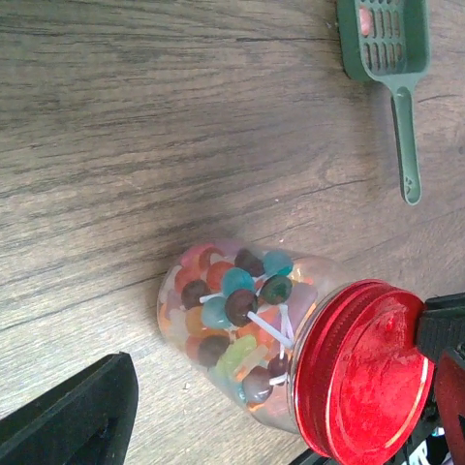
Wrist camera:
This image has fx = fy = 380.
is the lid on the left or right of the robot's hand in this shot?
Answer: Right
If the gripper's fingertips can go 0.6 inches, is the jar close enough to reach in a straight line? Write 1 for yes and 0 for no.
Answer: 0
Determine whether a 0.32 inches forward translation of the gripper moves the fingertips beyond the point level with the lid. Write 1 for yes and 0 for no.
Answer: 0
